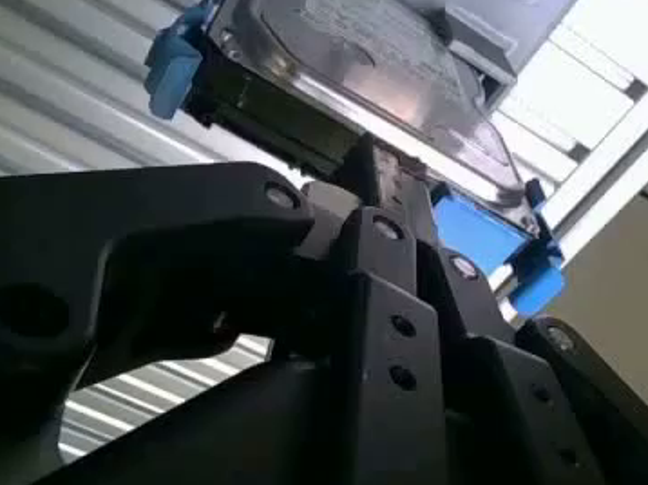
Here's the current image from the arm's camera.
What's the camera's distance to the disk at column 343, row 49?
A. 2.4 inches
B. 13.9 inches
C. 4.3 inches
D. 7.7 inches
D
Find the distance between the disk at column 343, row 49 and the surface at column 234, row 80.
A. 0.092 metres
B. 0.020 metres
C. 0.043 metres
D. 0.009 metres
C
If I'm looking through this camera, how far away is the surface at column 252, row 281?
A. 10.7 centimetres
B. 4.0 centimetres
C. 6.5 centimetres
A
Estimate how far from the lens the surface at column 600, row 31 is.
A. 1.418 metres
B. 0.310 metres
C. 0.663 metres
B
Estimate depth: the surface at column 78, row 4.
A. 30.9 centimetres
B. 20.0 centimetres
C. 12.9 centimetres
A
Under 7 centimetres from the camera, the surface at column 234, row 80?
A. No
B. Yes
A
